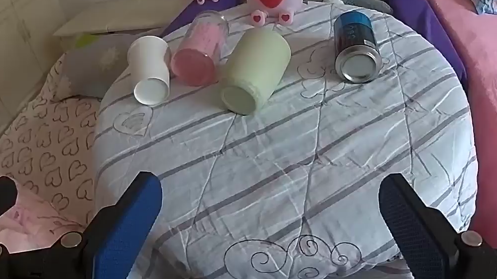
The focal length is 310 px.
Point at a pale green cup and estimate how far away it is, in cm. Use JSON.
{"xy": [256, 65], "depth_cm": 38.6}
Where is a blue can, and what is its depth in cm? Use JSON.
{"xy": [358, 62], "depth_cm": 39.9}
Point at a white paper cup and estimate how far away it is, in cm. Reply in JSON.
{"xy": [148, 53], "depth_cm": 43.5}
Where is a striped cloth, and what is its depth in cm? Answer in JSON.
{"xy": [270, 222], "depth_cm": 27.1}
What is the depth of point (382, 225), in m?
0.255
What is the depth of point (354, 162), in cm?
31.2
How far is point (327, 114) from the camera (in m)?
0.378
